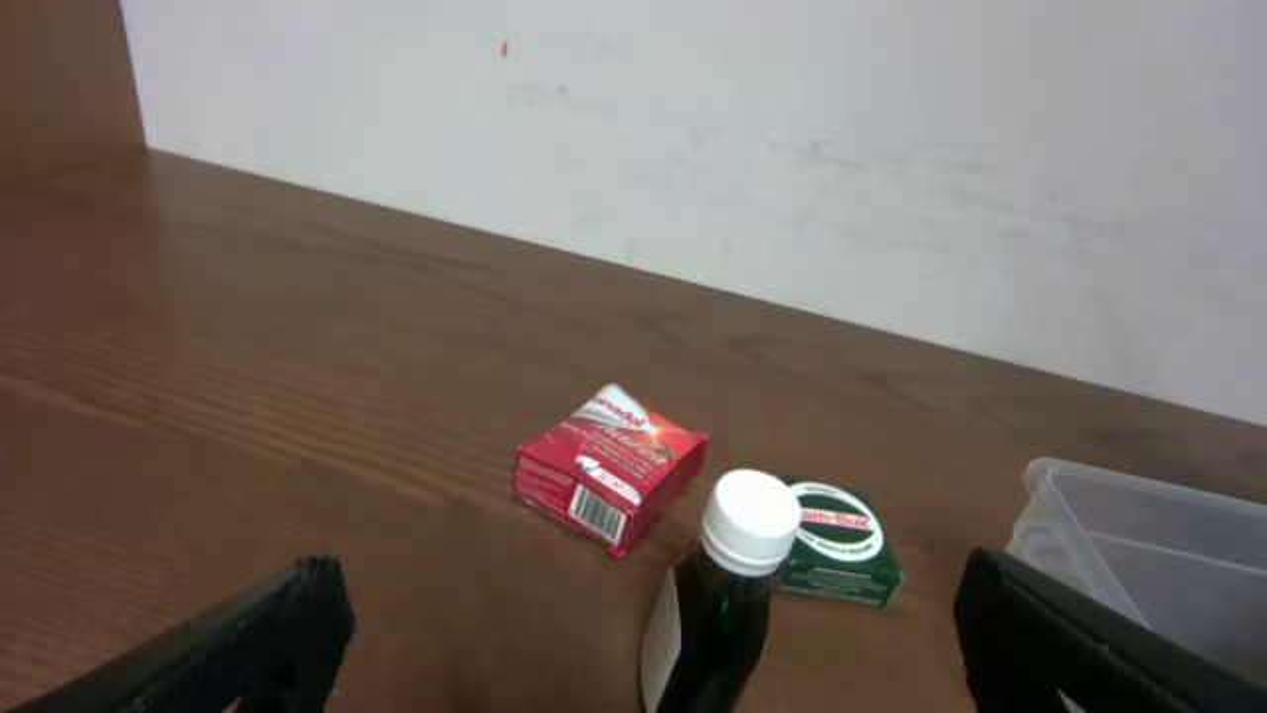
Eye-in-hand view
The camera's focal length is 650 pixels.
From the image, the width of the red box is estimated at 7.3 centimeters.
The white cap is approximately 2.9 centimeters in width.
